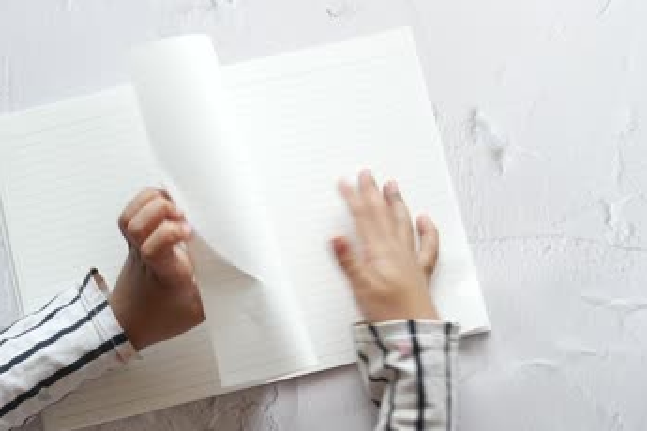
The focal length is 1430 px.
[INFO] sensor-to-spot at pixel (55, 59) distance: 109.4 centimetres
[INFO] dist the spot at pixel (449, 162) to the notebook page near (218, 208): 20.5 centimetres
[INFO] measured depth of the notebook page near (218, 208): 96.3 centimetres
[INFO] distance from the spot at pixel (55, 59) to the spot at pixel (501, 300): 38.2 centimetres
